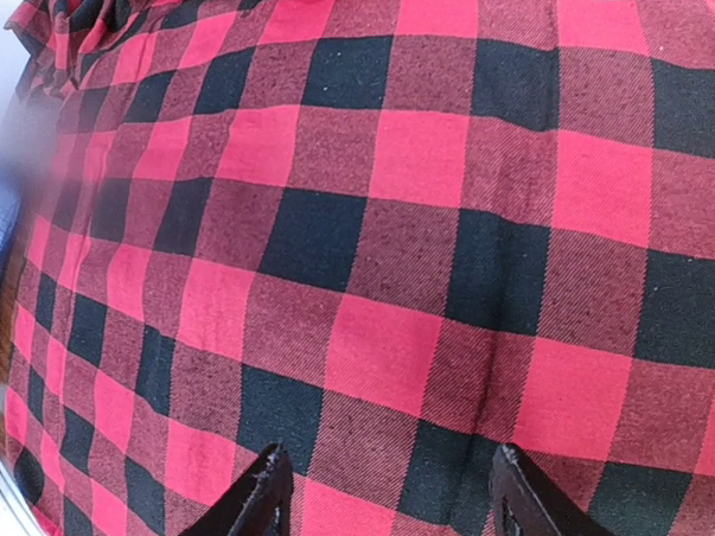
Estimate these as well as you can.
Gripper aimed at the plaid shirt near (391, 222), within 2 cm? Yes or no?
No.
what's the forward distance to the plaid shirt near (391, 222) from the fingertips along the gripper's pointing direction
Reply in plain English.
The plaid shirt near (391, 222) is 8.7 cm ahead.
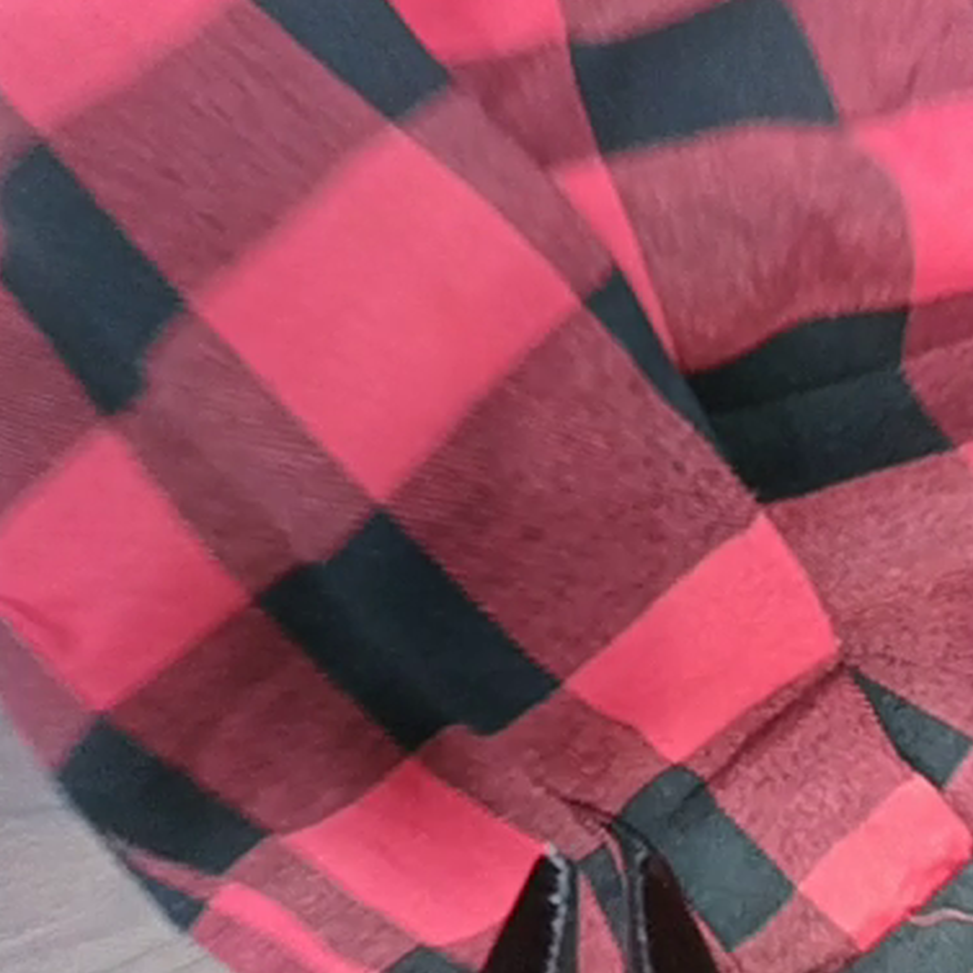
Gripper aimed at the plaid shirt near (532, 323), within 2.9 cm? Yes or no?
No.
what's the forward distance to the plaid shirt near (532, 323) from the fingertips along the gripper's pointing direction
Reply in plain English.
The plaid shirt near (532, 323) is 4.6 cm ahead.
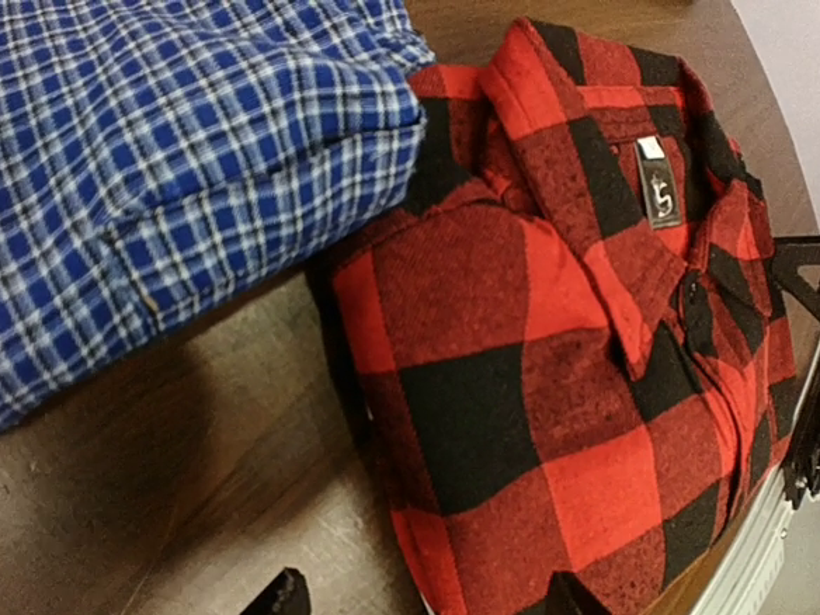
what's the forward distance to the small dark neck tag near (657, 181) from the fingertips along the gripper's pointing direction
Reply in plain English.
The small dark neck tag near (657, 181) is 11.3 cm ahead.
